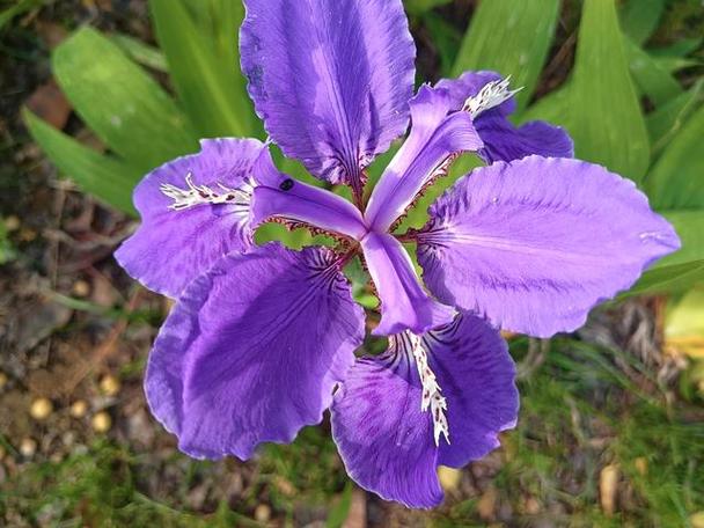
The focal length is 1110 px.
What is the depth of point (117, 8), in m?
0.329
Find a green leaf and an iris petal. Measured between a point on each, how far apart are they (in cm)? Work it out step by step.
Green leaf: at (121, 101), depth ≈ 25.7 cm
Iris petal: at (539, 242), depth ≈ 19.2 cm
Offset in the image plane ≈ 9.2 cm
Depth offset = 25.7 - 19.2 = 6.5 cm
Total distance = sqrt(offset in the image plane^2 + depth offset^2) = sqrt(9.2^2 + 6.5^2) = 11.3 cm
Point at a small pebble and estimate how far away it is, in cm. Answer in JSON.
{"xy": [608, 488], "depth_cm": 31.8}
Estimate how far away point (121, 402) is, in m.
0.315
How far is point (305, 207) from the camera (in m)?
0.204
